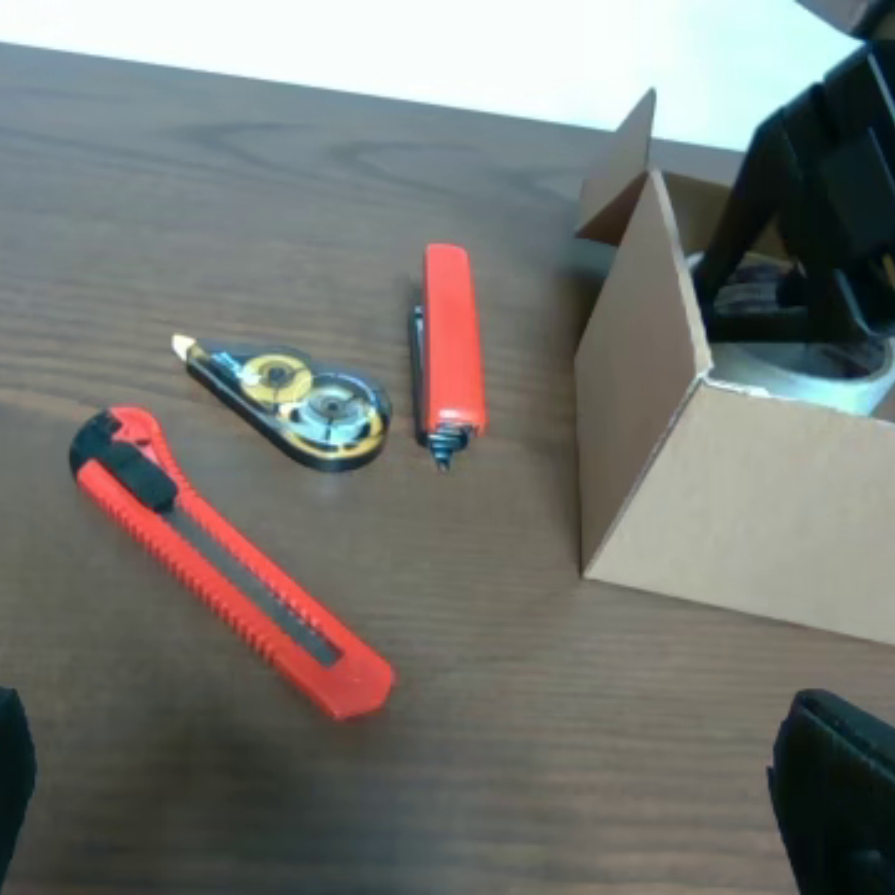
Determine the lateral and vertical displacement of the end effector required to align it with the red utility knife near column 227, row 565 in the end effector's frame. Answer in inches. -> left: 2.2 in, down: 3.0 in
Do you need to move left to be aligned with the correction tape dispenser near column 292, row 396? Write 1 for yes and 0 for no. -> 1
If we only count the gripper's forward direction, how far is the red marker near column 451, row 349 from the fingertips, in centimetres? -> ~23.6 cm
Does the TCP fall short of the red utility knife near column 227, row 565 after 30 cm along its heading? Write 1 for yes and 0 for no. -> 0
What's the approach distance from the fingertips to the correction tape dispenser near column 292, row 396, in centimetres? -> ~22.5 cm
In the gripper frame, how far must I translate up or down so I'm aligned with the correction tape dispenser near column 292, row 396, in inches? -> down: 2.0 in
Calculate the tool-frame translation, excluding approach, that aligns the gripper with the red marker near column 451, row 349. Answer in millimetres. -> right: 21 mm, down: 34 mm
